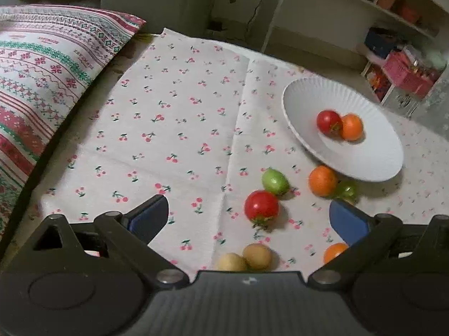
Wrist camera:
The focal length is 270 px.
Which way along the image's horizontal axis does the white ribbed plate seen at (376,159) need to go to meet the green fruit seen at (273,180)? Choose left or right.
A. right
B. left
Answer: B
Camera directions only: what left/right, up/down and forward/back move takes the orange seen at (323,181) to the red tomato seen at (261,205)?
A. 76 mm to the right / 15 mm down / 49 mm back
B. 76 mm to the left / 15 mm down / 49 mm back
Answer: B
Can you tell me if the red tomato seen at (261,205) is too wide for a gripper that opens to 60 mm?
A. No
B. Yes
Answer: A
